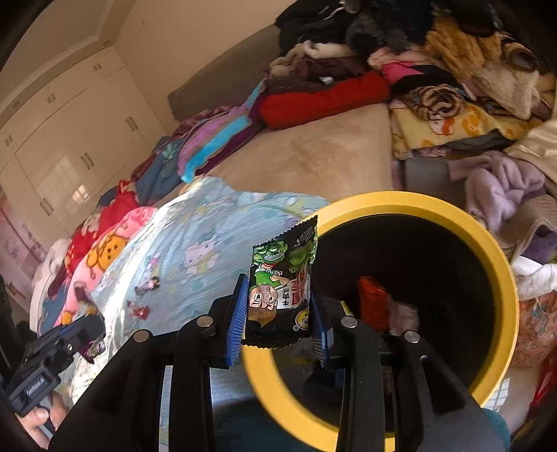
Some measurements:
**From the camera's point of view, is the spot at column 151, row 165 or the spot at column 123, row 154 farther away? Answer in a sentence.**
Of the spot at column 123, row 154 and the spot at column 151, row 165, the more remote from the camera is the spot at column 123, row 154.

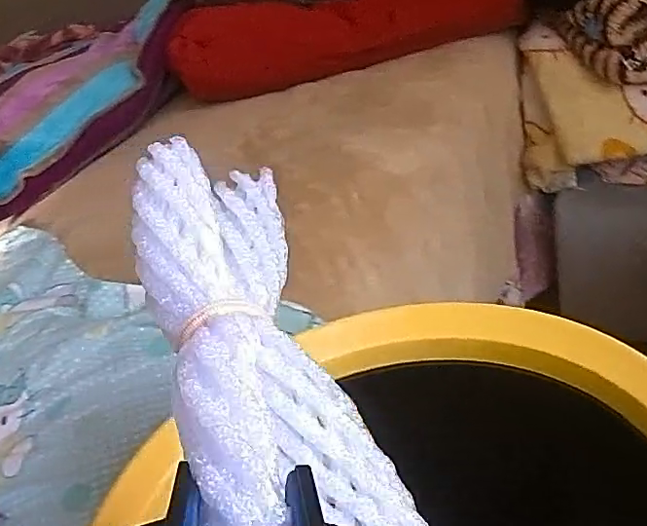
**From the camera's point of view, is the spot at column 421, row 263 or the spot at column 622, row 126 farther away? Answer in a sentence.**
Of the spot at column 622, row 126 and the spot at column 421, row 263, the more remote from the camera is the spot at column 622, row 126.

